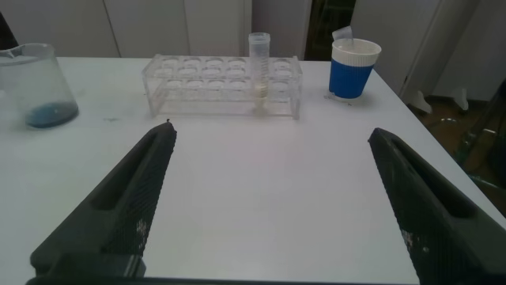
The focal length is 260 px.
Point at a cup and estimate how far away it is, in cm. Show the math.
Pixel: (356, 52)
Edges: (352, 99), (357, 39)
Size in pixels = √((357 - 352)² + (99 - 39)²) = 60 px
Actual size ≈ 10.1 cm
Depth = focal length · actual size / size in pixels = 260 · 10.1 / 60 = 43.8 cm
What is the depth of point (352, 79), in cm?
42.7
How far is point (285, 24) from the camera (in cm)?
116.4
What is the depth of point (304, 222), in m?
0.268
